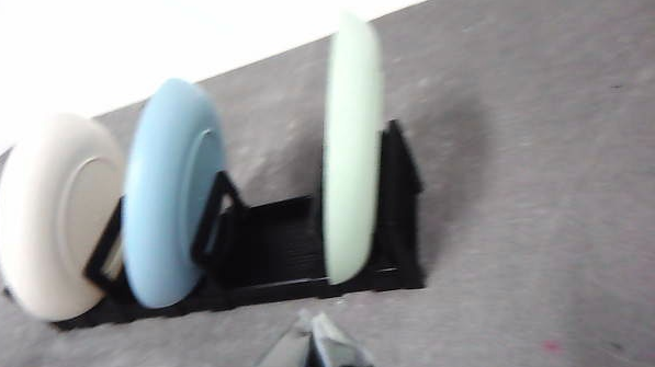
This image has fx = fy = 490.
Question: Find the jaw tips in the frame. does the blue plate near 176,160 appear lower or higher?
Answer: Higher

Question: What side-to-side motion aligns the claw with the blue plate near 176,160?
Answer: Left 0.097m

